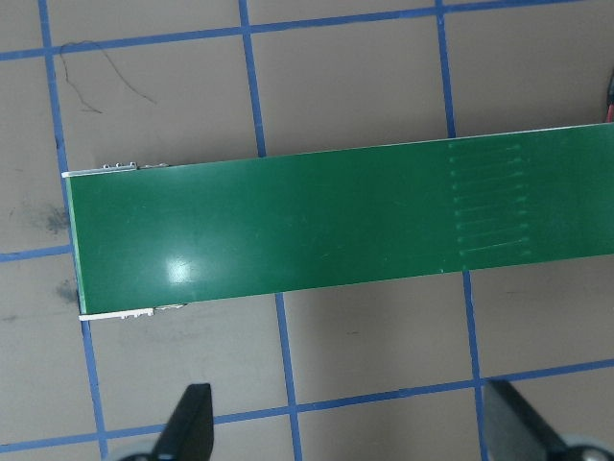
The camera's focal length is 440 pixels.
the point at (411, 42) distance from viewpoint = 55.6 cm.
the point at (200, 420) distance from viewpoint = 12.8 cm.
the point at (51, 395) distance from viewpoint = 54.7 cm.
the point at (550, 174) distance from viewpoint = 49.3 cm.
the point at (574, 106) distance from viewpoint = 56.9 cm.
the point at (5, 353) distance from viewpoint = 54.3 cm.
